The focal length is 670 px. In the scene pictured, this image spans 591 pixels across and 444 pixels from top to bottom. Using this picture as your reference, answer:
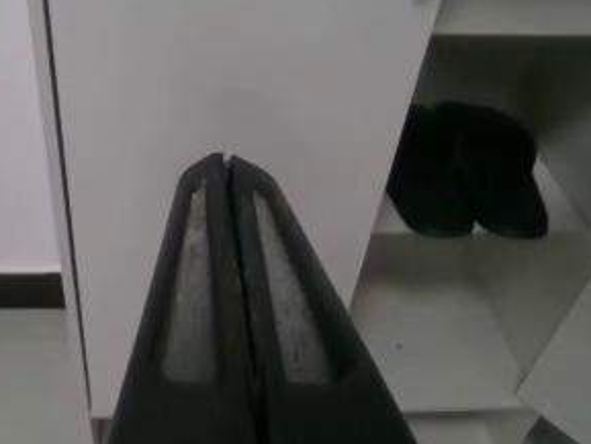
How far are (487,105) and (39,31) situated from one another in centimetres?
58.6

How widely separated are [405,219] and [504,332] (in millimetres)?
273

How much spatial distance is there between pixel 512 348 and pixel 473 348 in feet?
0.141

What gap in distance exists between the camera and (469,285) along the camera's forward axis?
909mm

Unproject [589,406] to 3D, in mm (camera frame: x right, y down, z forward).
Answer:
(285, 182, 731)

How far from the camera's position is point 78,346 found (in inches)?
22.49

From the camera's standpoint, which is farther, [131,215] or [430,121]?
[430,121]

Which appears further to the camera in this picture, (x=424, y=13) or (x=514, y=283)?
(x=514, y=283)

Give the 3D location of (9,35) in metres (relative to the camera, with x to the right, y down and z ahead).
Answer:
(-0.298, -0.195, 0.653)

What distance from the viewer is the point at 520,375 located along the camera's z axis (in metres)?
0.816

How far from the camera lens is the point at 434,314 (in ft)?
2.841

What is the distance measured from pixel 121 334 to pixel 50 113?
0.238 meters

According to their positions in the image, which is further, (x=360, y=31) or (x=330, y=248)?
(x=330, y=248)

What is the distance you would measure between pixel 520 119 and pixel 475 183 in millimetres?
154

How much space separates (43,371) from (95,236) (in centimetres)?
44.7

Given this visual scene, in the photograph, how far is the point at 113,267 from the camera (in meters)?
0.516

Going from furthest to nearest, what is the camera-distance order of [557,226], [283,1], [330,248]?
[557,226]
[330,248]
[283,1]

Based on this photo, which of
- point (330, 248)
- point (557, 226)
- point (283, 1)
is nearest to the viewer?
point (283, 1)

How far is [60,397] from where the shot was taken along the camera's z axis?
831 millimetres

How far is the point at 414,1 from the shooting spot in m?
0.425

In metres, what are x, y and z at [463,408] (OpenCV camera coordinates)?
(0.176, 0.203, 0.781)

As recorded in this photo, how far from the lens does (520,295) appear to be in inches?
32.11

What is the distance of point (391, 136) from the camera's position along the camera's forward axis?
49.3 cm
